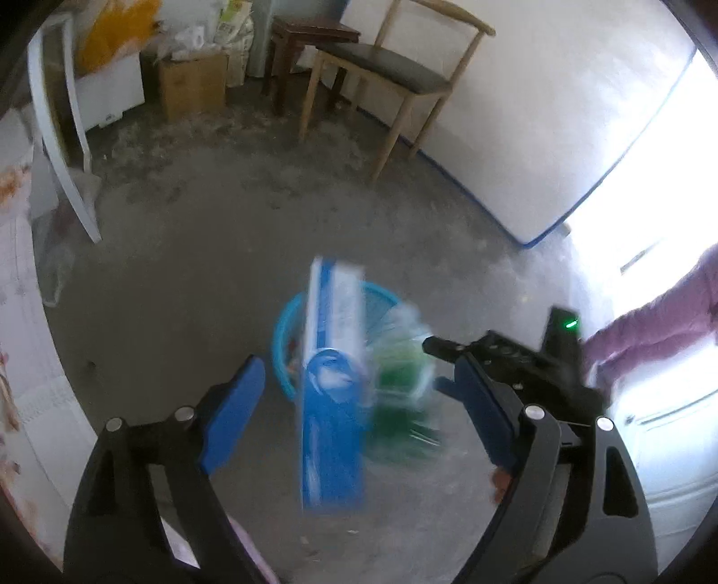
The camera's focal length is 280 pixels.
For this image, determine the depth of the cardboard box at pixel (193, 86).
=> About 755 millimeters.
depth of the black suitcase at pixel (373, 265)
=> Black suitcase not visible.
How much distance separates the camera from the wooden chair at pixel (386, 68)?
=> About 621 millimeters.
